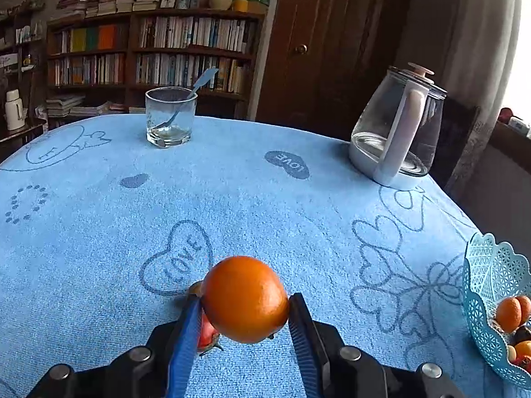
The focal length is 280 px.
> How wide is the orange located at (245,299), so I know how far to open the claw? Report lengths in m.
0.035 m
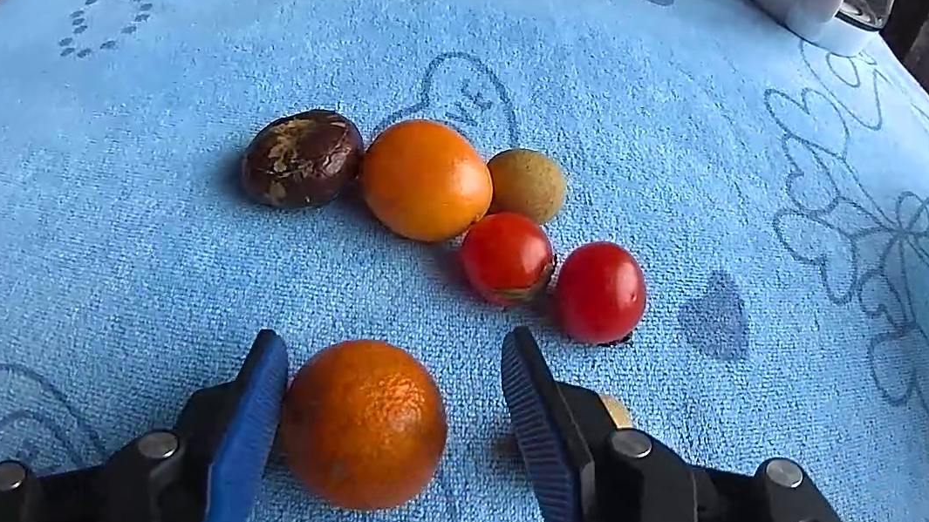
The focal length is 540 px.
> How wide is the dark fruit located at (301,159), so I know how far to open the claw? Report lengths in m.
0.038 m
